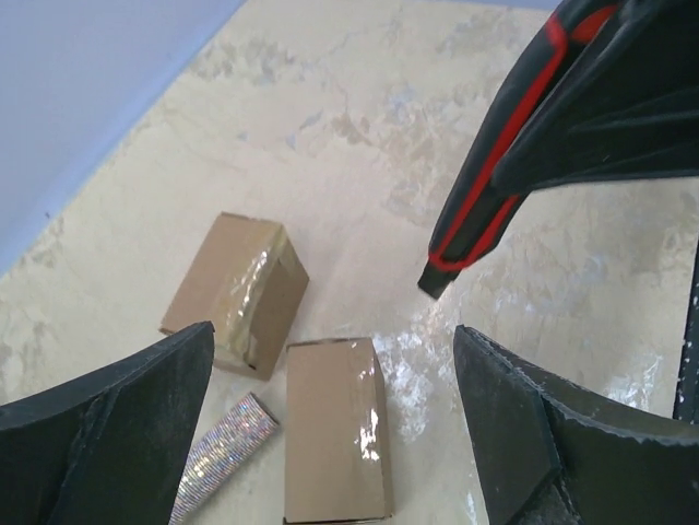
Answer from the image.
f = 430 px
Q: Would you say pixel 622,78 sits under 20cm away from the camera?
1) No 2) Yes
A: 2)
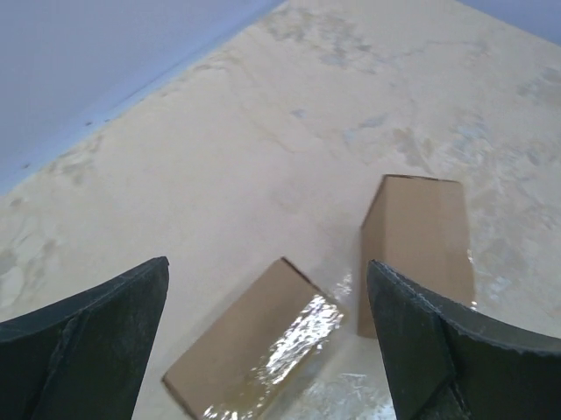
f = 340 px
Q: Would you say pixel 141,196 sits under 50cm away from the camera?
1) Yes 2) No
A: 1)
